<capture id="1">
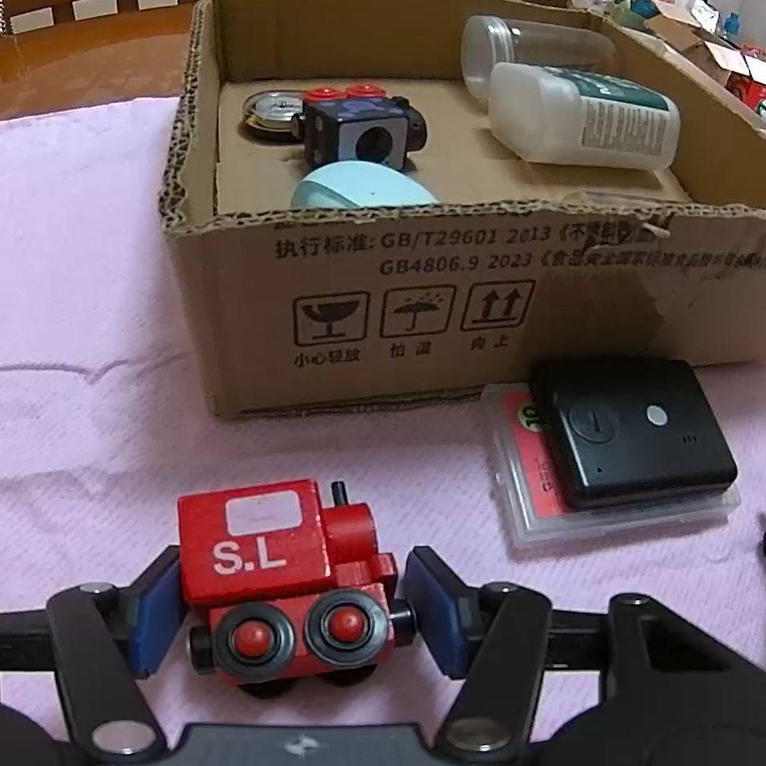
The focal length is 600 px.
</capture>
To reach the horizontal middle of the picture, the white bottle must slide left.
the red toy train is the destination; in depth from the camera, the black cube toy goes closer
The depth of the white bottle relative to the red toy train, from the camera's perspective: farther.
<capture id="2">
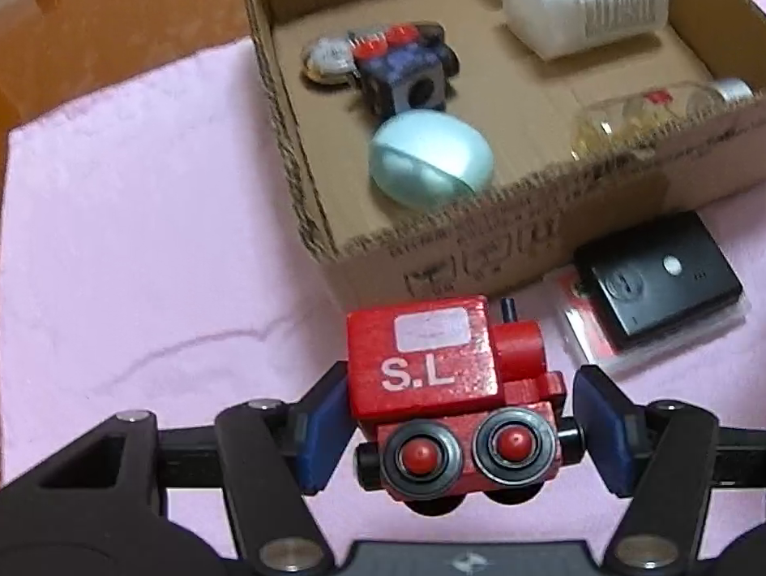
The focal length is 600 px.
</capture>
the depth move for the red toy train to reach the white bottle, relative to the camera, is farther
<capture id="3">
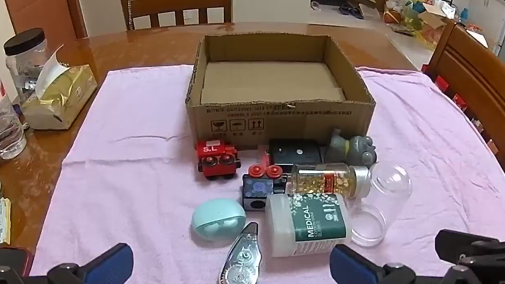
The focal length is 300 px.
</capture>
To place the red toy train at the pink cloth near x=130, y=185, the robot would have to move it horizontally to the left in the image.
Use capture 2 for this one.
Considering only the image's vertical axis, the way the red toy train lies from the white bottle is down.
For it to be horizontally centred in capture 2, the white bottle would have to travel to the left.
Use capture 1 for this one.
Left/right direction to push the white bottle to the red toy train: left.
